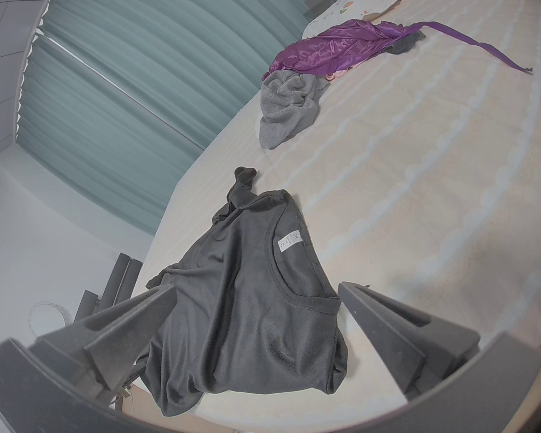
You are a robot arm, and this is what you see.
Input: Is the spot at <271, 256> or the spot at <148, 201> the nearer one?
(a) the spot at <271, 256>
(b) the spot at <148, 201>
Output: a
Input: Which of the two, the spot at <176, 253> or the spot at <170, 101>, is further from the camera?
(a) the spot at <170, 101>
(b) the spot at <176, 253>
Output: a
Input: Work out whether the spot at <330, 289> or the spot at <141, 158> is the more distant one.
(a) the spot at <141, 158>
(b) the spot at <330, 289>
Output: a
